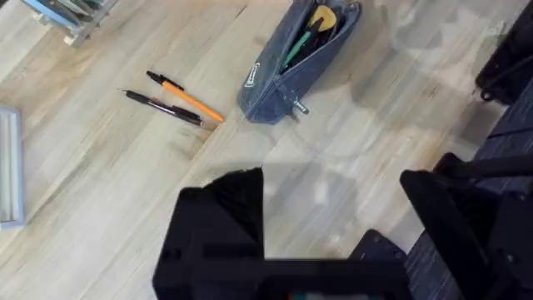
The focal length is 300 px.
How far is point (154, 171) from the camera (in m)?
0.476
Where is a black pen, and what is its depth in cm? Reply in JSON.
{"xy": [181, 113], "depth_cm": 48.0}
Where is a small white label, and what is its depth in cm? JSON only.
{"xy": [251, 82], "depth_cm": 44.3}
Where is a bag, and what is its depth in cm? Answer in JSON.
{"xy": [275, 88], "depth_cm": 40.4}
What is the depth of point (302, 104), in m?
0.487
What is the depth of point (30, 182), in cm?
47.0
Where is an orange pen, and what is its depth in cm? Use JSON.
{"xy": [169, 84], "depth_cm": 48.2}
